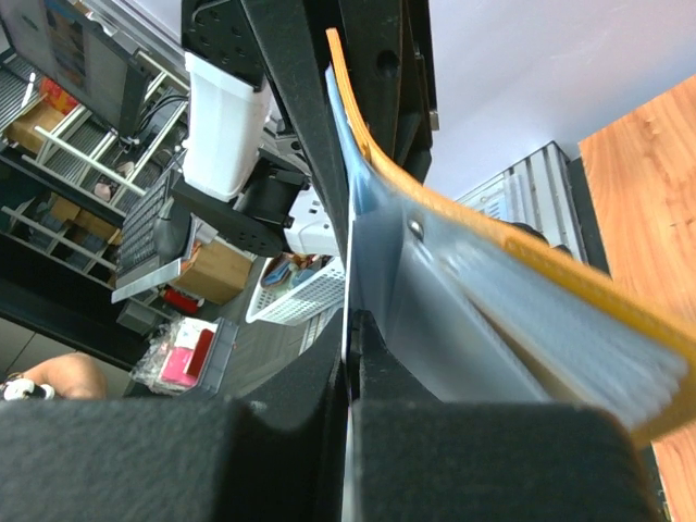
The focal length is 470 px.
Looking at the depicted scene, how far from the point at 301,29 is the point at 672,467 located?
41.6 cm

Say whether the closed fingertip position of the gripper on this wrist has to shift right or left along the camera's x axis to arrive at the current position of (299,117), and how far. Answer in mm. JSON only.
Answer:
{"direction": "left", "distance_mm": 20}

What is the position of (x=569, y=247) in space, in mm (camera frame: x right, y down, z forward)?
(272, -17, 558)

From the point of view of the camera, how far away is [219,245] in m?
4.384

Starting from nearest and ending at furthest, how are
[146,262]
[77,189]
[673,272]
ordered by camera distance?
[673,272], [146,262], [77,189]

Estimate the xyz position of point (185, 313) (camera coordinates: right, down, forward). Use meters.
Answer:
(-1.687, 0.552, 4.985)

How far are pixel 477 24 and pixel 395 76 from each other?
0.499m

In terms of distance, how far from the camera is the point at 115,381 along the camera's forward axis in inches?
158.19

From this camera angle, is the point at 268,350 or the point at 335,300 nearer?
the point at 335,300

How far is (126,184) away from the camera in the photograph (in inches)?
161.62

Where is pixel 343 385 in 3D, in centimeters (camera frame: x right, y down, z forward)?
(-0.1, 2.3, 8.6)

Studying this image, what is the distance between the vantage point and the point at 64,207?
14.266 feet

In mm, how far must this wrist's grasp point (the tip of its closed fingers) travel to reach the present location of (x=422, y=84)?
107

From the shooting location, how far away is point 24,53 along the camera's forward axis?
715 millimetres

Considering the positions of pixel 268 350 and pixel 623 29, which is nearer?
pixel 623 29

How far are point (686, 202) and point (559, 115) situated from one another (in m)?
0.246

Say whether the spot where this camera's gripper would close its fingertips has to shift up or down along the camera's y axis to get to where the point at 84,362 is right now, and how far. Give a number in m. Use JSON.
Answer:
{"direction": "down", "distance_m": 0.207}

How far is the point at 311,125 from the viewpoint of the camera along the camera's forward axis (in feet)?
0.561

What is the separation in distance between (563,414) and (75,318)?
477.3 cm

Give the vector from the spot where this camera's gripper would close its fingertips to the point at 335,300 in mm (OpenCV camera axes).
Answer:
(-25, 59, 772)

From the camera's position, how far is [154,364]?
146.95 inches

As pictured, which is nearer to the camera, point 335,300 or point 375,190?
point 375,190

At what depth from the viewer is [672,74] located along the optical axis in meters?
0.579

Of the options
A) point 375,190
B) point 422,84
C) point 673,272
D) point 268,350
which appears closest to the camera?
point 375,190

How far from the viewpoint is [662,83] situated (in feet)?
1.932

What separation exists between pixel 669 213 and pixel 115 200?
4490mm

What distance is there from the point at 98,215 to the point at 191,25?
4.544m
